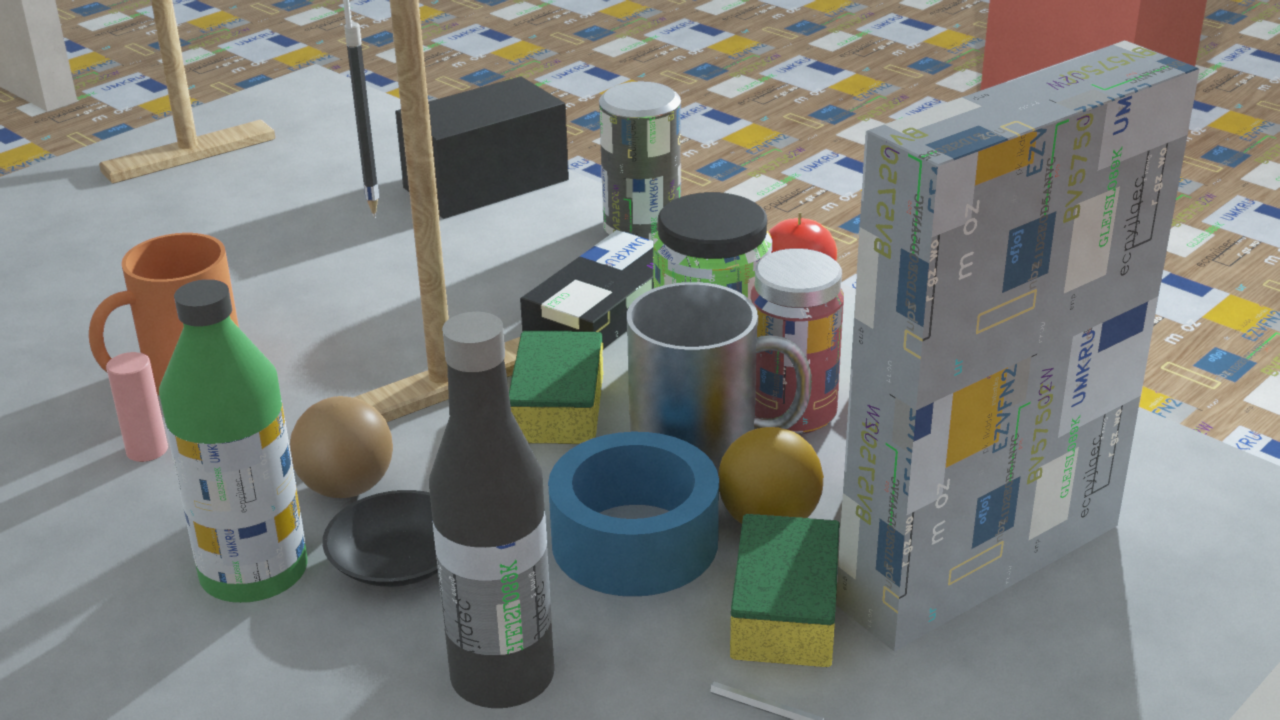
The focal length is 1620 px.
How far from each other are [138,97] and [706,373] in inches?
102.56

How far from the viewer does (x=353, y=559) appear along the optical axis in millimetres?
1008

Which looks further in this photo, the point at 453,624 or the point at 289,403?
the point at 289,403

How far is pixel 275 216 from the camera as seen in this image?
141.2 centimetres

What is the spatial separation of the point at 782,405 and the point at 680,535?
0.171 m

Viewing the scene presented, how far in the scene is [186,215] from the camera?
4.648ft

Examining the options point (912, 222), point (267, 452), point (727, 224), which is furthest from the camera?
point (727, 224)

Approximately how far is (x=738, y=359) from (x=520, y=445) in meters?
0.232

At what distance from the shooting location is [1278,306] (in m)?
2.553

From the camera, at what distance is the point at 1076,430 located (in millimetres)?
950

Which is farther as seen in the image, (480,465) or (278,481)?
(278,481)

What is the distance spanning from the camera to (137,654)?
0.947m

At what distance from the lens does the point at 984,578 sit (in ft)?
3.152

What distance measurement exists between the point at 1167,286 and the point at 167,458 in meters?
1.914

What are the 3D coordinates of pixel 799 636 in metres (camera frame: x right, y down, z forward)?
(0.090, 0.156, 0.915)

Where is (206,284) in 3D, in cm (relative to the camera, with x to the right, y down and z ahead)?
(-24.4, -4.3, 91.3)

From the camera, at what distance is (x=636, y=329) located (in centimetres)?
103.2
